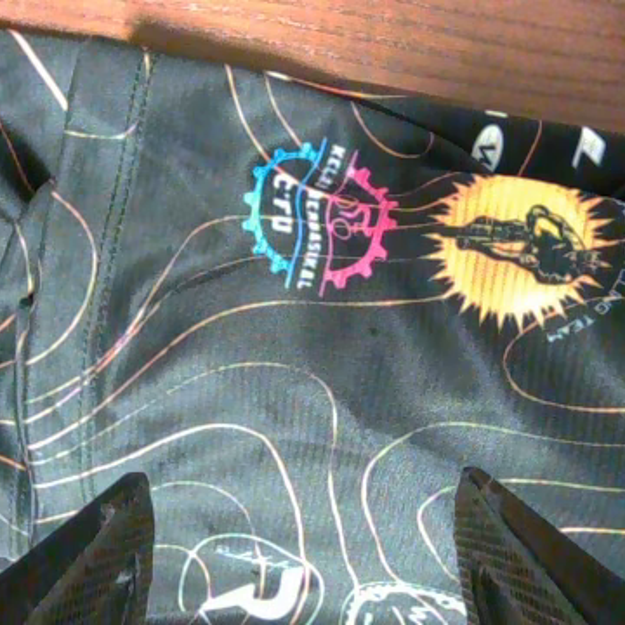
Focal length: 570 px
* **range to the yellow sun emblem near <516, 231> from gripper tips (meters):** 0.08
